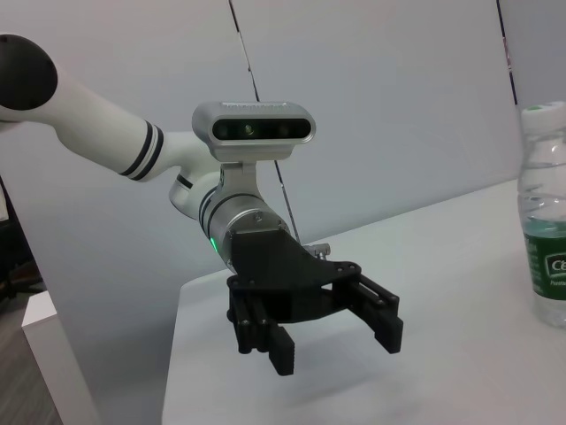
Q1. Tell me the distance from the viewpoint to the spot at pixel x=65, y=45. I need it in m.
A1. approximately 0.763 m

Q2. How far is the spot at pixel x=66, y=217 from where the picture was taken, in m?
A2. approximately 0.810 m

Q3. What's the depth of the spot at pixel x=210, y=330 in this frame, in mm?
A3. approximately 633 mm

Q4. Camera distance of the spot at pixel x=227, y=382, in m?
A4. approximately 0.504 m

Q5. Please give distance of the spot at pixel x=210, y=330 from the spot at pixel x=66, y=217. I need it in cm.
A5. approximately 32.8 cm

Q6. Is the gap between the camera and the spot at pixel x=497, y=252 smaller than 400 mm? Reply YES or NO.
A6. NO

